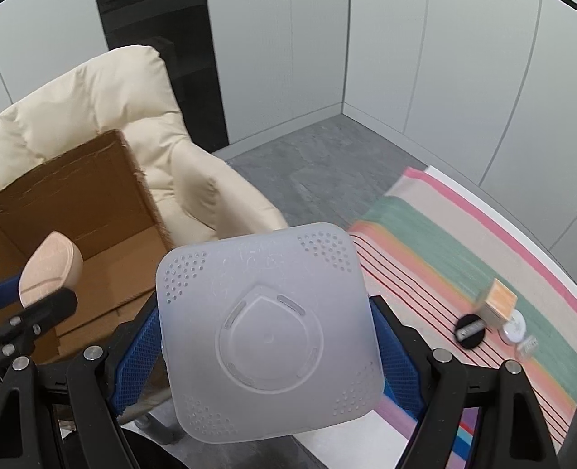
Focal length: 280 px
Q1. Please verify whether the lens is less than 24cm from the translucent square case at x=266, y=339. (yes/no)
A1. yes

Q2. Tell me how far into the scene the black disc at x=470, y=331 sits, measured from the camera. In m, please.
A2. approx. 0.310m

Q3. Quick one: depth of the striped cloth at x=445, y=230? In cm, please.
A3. approx. 43.5cm

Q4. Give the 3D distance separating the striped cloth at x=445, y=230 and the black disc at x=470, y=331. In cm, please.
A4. approx. 18.8cm

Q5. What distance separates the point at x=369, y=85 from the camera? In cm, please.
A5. approx. 127.3cm

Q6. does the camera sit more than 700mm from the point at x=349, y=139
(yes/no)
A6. yes

